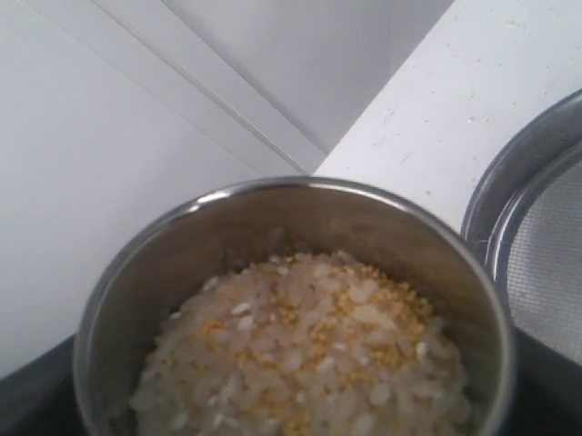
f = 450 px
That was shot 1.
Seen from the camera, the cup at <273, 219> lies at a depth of 10.4 centimeters.
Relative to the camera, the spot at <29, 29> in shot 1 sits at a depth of 60.1 centimeters.
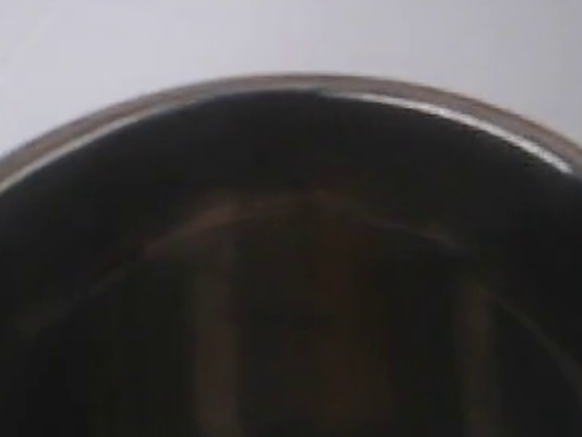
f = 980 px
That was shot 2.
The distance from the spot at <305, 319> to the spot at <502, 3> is 77.7 centimeters.
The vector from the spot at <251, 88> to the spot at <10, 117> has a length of 68.3 centimeters.
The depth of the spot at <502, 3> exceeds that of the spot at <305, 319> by 72.9 centimeters.
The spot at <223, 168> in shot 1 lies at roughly 86.5 centimeters from the camera.
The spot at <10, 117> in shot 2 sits 74.5 centimeters from the camera.
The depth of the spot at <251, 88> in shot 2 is 9.8 centimeters.
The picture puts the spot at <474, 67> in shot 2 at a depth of 85.2 centimeters.
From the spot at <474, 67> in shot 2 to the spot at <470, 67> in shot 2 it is 0.4 centimeters.
